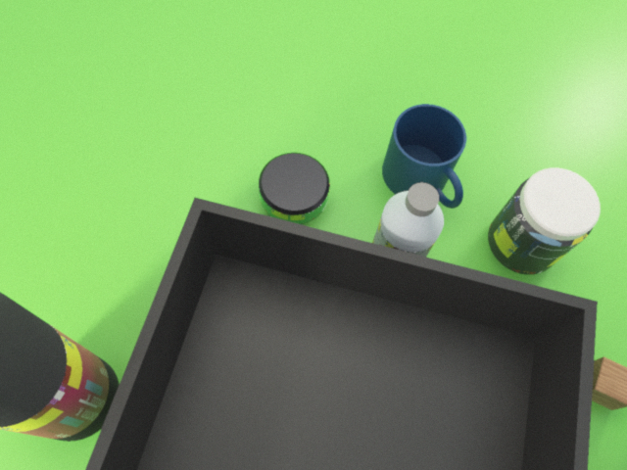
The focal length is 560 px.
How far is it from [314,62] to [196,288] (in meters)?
0.37

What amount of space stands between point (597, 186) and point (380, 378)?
381 mm

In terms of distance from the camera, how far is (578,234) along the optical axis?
1.859 ft

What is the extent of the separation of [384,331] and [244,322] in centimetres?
15.7

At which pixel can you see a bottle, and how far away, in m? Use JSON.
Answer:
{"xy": [411, 220], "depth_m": 0.545}

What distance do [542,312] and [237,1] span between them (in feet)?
1.97

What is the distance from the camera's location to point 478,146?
2.422 feet

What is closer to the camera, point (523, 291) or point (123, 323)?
point (523, 291)

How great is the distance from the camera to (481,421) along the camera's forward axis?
0.59m

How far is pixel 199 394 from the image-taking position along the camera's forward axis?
595 mm

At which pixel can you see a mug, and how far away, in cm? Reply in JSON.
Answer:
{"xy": [428, 145], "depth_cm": 72.2}

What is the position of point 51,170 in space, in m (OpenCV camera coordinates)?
(-0.323, -0.079, 0.698)

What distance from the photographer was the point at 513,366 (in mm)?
619

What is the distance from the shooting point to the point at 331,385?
0.60m

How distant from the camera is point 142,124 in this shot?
28.76 inches

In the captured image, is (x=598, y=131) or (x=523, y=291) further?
(x=598, y=131)

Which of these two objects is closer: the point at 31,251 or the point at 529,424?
the point at 529,424

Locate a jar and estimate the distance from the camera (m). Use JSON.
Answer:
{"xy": [544, 220], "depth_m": 0.570}

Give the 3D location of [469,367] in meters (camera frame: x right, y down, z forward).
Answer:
(0.172, 0.146, 0.617)

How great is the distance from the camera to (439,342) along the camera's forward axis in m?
0.63

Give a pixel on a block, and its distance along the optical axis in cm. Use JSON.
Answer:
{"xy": [612, 384], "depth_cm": 58.1}
